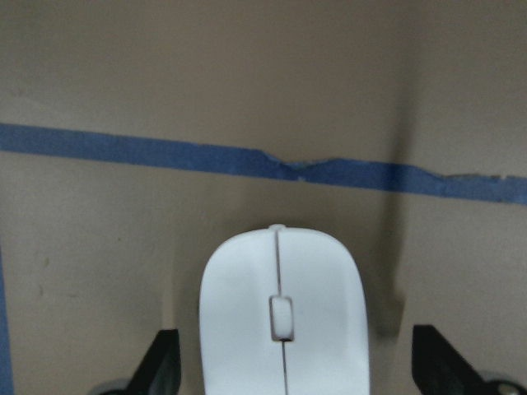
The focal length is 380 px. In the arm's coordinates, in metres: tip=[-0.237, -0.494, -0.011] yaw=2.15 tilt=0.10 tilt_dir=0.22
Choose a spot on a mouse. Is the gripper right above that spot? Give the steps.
Mouse: pixel (284, 324)
Going straight down, the gripper lands at: (293, 335)
Error right in the image ≈ -0.004 m
Error up in the image ≈ 0.023 m
Image right, in the arm's axes = (cos(yaw), sin(yaw)) = (cos(2.15), sin(2.15)) = (-0.547, 0.837)
Image up, in the arm's axes = (-sin(yaw), cos(yaw)) = (-0.837, -0.547)
Move = error right * image right + error up * image up = -0.004 * (-0.547, 0.837) + 0.023 * (-0.837, -0.547) = (-0.017, -0.016) m
Goal = tip + move = (-0.237, -0.494) + (-0.017, -0.016) = (-0.254, -0.510) m
Length of the move = sqrt((-0.017)^2 + (-0.016)^2) = 0.023 m
Lined up (within 0.02 m)? 0.023 >= 0.02, so no
